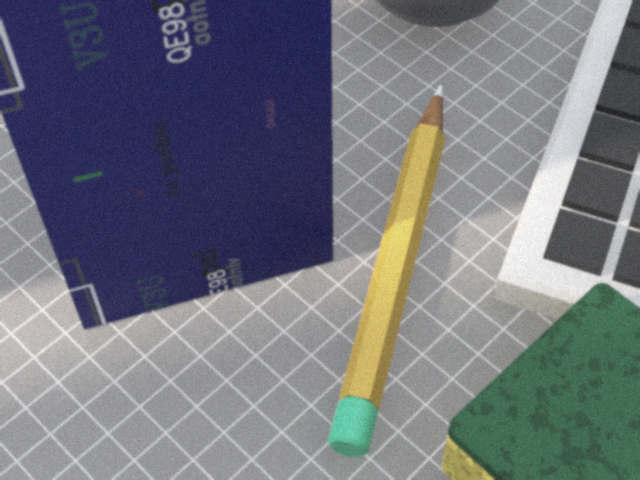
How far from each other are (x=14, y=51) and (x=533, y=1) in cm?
21.1

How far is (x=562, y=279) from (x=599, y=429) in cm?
5.1

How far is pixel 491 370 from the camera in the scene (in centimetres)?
29.1

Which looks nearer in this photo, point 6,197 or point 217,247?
point 217,247

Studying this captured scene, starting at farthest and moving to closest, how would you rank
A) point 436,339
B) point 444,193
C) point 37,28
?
1. point 444,193
2. point 436,339
3. point 37,28

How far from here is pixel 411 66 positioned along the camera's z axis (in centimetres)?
35.5

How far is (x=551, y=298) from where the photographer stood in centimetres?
29.1

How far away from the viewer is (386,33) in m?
0.364

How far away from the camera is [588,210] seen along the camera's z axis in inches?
11.87

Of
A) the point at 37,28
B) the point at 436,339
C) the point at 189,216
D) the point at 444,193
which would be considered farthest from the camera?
the point at 444,193

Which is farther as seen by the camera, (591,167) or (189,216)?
(591,167)

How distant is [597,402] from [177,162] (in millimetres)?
114

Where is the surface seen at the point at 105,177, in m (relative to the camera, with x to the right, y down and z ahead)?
(-0.050, -0.014, 0.252)

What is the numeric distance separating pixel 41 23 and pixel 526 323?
156 millimetres

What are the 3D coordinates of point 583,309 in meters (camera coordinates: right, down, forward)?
(0.065, 0.017, 0.271)

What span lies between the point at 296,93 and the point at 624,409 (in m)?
0.106

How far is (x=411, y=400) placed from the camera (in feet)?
0.940

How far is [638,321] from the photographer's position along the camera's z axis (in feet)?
0.881

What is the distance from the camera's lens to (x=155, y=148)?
249 mm

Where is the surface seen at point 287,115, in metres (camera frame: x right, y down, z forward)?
(-0.008, -0.029, 0.255)

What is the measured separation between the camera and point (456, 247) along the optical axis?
31.4cm

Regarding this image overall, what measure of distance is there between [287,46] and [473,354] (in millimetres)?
105

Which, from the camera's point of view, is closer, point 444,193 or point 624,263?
point 624,263
